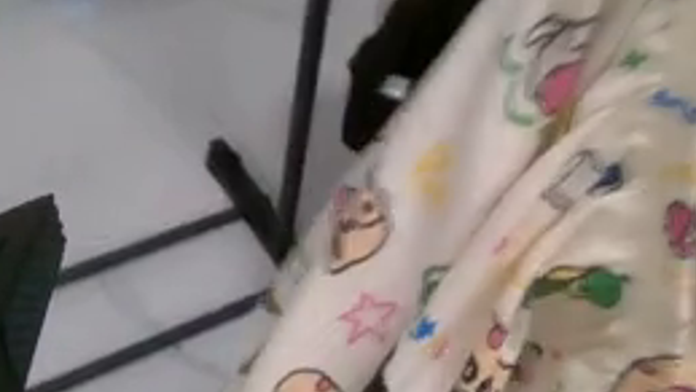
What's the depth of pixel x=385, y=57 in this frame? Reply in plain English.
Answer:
Close to 0.74 m.
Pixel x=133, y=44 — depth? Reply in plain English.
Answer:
That's 1.45 m.
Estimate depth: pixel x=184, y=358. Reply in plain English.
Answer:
1.05 m.
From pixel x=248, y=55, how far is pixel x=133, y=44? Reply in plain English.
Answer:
Close to 0.19 m.
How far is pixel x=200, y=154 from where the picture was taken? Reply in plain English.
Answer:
Its depth is about 1.30 m.
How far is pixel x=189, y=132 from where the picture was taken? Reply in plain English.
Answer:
About 1.33 m.
